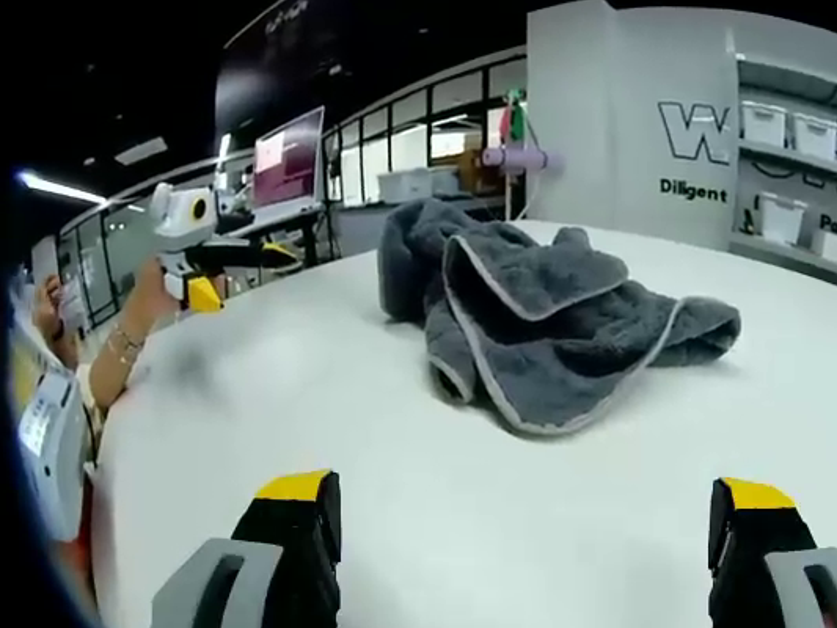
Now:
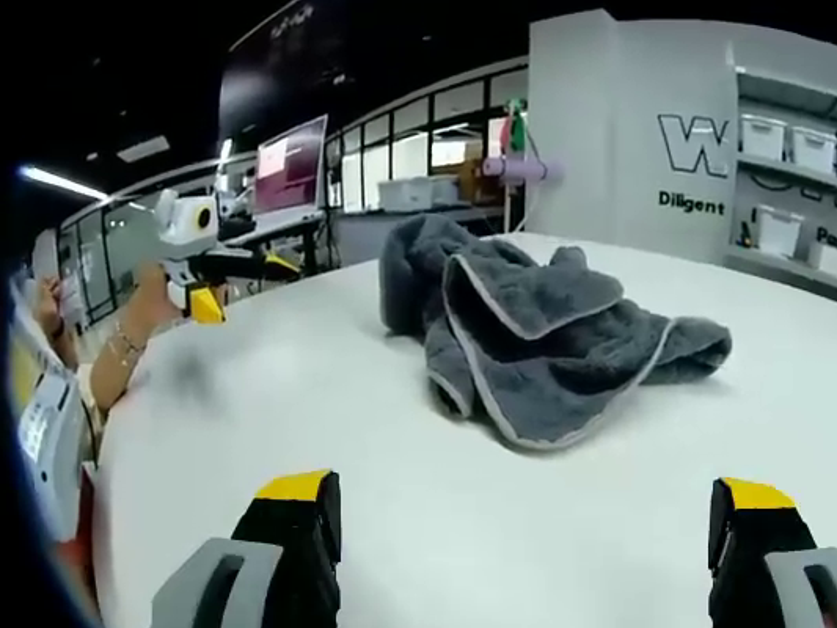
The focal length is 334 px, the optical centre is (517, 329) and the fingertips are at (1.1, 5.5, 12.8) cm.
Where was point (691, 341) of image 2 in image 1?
[700, 321]
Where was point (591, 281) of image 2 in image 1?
[595, 261]
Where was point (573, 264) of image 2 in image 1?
[576, 244]
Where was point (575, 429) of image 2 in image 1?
[584, 412]
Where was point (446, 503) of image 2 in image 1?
[448, 493]
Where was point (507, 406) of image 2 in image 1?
[511, 390]
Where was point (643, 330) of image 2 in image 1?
[650, 311]
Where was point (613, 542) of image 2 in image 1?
[622, 532]
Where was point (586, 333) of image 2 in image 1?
[592, 314]
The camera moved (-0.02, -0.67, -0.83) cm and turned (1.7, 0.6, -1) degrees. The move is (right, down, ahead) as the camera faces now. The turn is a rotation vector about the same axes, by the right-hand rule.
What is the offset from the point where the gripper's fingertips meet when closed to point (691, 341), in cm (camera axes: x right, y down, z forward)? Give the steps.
Same point in image 1: (700, 321)
Lens distortion: too large to triangulate
Depth by eye ≈ 25.4 cm
Right of the camera ≈ 14.7 cm
Down from the camera ≈ 1.0 cm
From the fingertips = (right, down, depth) − fingertips = (14.7, 1.0, 25.4) − (1.1, 5.5, 12.8) = (13.6, -4.5, 12.6) cm
Between the fingers? no
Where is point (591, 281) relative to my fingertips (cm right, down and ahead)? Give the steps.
Same point in image 1: (595, 261)
Lens distortion: small
Corrected for the turn = (595, 261) rotated by (-1.7, -0.6, 1) degrees = (592, 273)
Parallax in y = 273 − 281 = -8 px, too small to triangulate
Depth by eye ≈ 28.3 cm
Right of the camera = (x − centre x) × depth / focal length = (591 − 517) × 28.3 / 334 = 6.3 cm
Down from the camera = (y − centre y) × depth / focal length = (281 − 329) × 28.3 / 334 = -4.1 cm
From the fingertips = (right, down, depth) − fingertips = (6.3, -4.1, 28.3) − (1.1, 5.5, 12.8) = (5.2, -9.6, 15.5) cm
Between the fingers? no
